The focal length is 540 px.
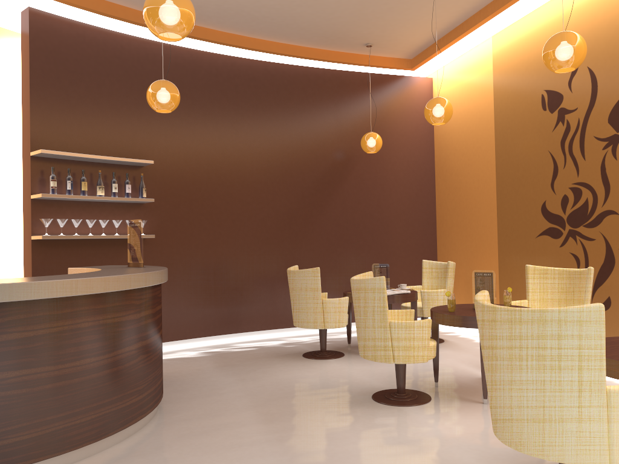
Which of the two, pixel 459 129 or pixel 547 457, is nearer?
pixel 547 457

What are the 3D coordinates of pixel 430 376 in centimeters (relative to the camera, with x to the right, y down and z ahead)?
(113, 136, 502)

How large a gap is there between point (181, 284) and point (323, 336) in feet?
6.41

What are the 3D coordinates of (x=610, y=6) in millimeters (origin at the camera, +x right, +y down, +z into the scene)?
(2863, -2149, 5103)

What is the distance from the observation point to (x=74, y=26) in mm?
5930

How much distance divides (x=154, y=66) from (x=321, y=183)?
8.91 ft

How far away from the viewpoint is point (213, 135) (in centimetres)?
699

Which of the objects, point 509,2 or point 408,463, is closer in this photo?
point 408,463

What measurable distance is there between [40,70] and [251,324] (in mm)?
3911

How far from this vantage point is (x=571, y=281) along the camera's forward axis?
5.02 meters

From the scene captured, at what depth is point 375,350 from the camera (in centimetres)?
413

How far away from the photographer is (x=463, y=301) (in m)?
7.58

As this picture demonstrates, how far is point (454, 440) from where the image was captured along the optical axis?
135 inches

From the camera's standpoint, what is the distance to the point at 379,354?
411 centimetres

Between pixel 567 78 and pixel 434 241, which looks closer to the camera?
pixel 567 78

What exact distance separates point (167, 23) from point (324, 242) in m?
4.95

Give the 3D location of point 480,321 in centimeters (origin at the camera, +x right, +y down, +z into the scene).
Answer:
(81, 42, 253)

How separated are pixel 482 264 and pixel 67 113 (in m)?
5.40

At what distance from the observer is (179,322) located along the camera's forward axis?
262 inches

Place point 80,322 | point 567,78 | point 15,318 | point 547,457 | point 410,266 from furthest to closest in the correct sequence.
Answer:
point 410,266 → point 567,78 → point 80,322 → point 15,318 → point 547,457

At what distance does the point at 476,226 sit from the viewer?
727 cm

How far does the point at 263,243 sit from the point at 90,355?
4155mm

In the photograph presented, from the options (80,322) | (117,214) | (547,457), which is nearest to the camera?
(547,457)
